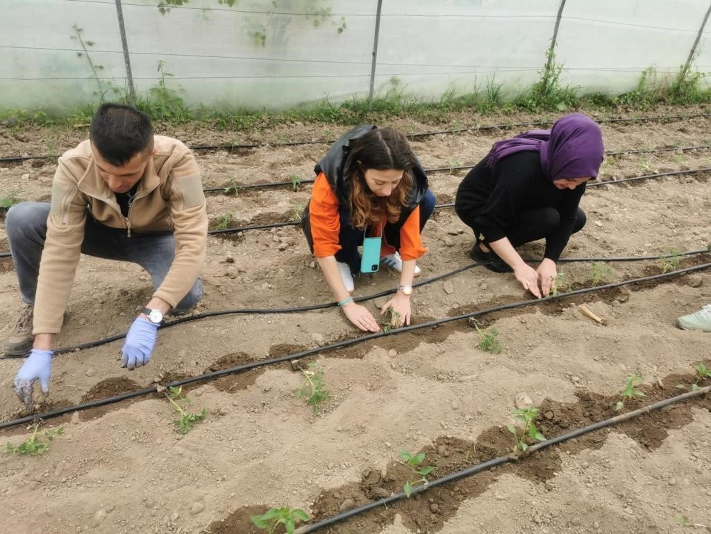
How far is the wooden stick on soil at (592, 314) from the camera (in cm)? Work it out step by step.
Opposite edges: (578, 305), (603, 324)
Real span ≈ 16.2 cm
Span in pixels = √((603 - 578)² + (324 - 305)²) = 31 px
Focal length ≈ 510 px
Distance from the camera = focal length × real span / span in pixels = 510 × 16.2 / 31 = 266.5 cm
